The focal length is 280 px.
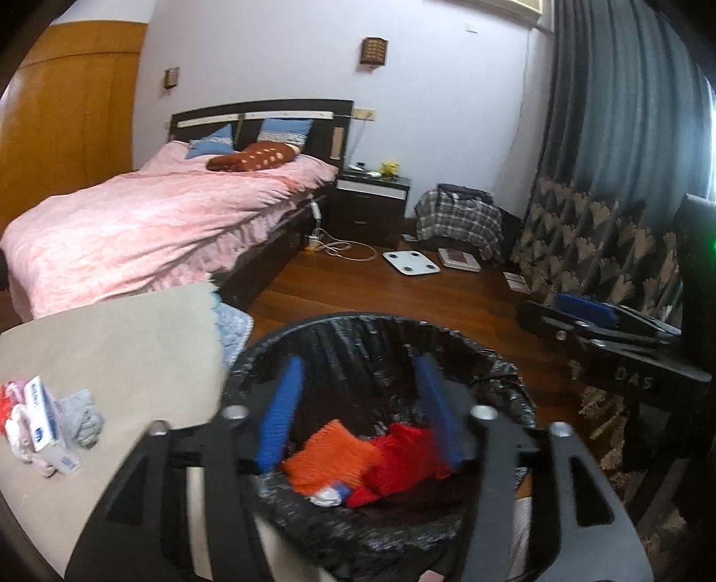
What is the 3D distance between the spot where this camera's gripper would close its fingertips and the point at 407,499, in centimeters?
22.7

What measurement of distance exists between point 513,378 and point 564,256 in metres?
1.42

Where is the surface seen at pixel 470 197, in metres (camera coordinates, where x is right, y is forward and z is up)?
(0.785, 1.767, 0.686)

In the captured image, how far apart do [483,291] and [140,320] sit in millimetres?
1670

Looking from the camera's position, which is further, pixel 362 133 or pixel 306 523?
pixel 362 133

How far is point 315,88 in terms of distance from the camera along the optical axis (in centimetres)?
175.5

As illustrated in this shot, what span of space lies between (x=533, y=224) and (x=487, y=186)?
51.0 centimetres

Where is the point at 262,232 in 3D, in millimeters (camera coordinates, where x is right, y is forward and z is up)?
(-442, 1175, 276)

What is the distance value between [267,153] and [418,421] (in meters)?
1.71

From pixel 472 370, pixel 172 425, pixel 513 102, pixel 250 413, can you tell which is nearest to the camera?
pixel 250 413

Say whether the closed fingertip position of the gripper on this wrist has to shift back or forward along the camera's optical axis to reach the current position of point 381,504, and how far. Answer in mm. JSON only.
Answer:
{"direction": "forward", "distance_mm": 121}

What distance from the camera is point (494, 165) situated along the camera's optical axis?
1.80 m

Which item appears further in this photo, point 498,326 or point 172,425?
point 498,326

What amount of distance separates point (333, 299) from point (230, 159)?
1056mm

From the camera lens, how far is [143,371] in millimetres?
244

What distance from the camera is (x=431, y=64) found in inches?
59.46

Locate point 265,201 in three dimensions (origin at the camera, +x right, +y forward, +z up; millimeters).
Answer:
(-415, 1117, 406)

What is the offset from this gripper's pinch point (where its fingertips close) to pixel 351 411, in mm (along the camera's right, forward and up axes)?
(-13, 256, -142)

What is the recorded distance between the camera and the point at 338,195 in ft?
5.93

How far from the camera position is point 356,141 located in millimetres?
1937

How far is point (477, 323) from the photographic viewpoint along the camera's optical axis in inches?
50.98

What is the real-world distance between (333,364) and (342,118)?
6.726 ft

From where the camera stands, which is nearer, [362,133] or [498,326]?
[498,326]

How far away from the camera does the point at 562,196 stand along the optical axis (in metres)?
1.25

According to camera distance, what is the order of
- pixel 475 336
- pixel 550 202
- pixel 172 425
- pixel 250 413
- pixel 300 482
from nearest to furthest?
pixel 250 413 → pixel 172 425 → pixel 300 482 → pixel 475 336 → pixel 550 202

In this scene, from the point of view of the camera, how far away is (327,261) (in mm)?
1657

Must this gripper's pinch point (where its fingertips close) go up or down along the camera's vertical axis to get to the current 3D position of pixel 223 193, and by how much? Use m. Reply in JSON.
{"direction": "up", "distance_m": 0.426}
